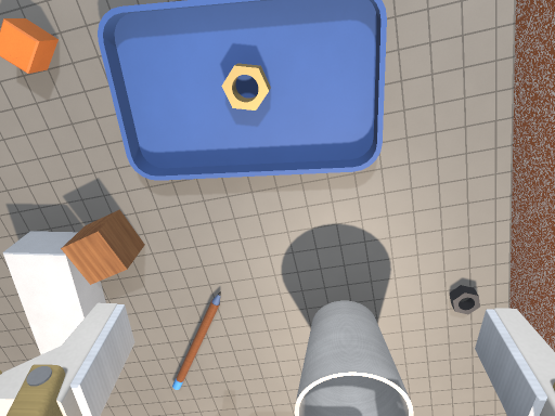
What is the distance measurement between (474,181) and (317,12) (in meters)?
0.155

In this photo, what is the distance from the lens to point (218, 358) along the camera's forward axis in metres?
0.372

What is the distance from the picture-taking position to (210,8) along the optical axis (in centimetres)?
24.1

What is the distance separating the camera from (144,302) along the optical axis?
13.77 inches

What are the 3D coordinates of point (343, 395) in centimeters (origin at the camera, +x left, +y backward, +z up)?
(-5.2, -31.6, -14.9)

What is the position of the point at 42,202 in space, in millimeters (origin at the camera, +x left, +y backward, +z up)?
(184, -313, 5)

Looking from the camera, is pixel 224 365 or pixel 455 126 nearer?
pixel 455 126

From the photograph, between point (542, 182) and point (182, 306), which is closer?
point (182, 306)

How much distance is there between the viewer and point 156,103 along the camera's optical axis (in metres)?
0.269

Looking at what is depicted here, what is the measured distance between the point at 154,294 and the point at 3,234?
13.2cm

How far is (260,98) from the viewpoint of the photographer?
0.816ft

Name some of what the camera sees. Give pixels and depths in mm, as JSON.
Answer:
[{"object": "pen", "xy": [197, 341], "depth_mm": 354}, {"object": "tray", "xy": [298, 65], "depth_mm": 252}, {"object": "nut", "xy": [236, 95], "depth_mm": 254}, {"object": "box", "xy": [50, 287], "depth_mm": 306}, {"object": "cup", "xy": [349, 352], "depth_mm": 269}, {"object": "cube", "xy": [104, 247], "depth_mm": 285}]

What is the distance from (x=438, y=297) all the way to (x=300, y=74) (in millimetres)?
207

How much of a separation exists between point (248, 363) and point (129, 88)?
0.848 ft

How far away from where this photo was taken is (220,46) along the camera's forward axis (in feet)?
0.821

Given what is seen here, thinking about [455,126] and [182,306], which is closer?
[455,126]

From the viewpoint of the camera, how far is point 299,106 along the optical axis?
263 millimetres

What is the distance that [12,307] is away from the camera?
0.364m
